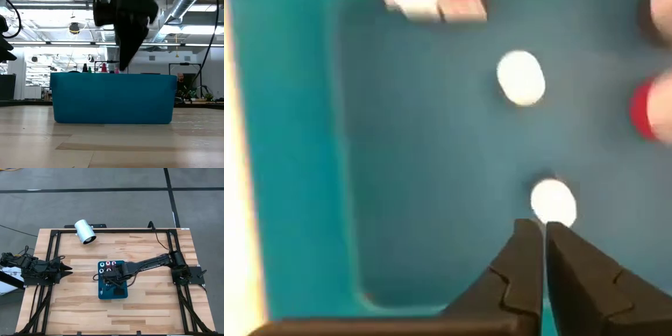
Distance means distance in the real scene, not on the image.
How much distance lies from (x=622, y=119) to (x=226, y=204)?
207 millimetres

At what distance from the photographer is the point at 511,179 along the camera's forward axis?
0.632ft

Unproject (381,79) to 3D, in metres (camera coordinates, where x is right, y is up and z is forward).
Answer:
(-0.032, 0.043, 0.192)

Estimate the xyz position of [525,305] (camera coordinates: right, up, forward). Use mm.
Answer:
(12, -22, 59)

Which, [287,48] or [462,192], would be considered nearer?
[287,48]

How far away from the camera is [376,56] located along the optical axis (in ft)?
0.626

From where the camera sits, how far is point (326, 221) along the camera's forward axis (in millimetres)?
189

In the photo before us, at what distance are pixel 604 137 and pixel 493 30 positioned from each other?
7.8 centimetres

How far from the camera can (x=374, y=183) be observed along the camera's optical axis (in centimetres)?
20.0

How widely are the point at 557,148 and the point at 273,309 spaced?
0.458ft

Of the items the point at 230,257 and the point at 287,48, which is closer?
the point at 287,48

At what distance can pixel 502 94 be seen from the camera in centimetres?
18.7

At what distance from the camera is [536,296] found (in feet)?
0.206

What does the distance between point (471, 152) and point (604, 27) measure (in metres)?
0.091

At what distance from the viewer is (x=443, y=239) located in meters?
0.201

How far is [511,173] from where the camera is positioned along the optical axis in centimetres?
19.2

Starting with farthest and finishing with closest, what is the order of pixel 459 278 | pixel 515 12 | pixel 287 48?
pixel 459 278 → pixel 515 12 → pixel 287 48

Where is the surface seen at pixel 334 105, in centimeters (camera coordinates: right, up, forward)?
(-5.4, 3.1, 19.4)

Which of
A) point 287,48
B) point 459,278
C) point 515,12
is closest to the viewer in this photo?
point 287,48

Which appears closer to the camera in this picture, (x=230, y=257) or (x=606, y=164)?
(x=606, y=164)

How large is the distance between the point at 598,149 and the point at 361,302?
14.8 centimetres

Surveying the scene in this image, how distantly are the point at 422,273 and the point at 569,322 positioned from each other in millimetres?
136

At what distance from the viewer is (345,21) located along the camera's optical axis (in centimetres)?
19.0
